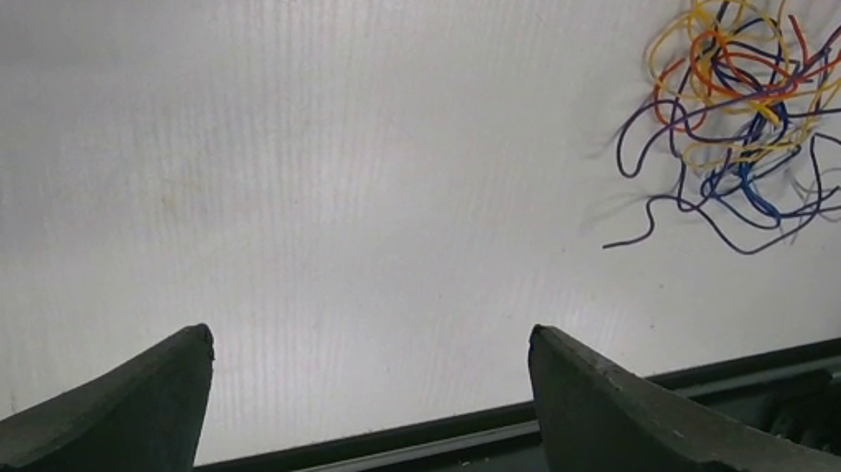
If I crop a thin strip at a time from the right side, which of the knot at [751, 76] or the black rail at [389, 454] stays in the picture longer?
the black rail

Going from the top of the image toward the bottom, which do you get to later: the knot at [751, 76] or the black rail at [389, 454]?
the black rail

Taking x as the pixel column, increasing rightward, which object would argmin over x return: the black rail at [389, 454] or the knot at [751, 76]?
the black rail

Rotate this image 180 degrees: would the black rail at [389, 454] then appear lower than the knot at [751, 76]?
no

